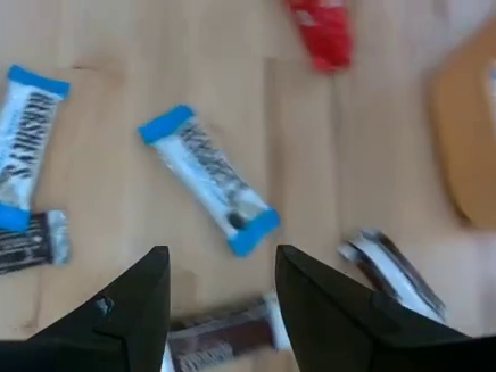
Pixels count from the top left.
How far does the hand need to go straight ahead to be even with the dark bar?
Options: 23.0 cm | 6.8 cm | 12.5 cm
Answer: 6.8 cm
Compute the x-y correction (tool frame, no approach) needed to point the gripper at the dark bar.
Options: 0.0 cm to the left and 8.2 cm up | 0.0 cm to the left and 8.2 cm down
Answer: 0.0 cm to the left and 8.2 cm down
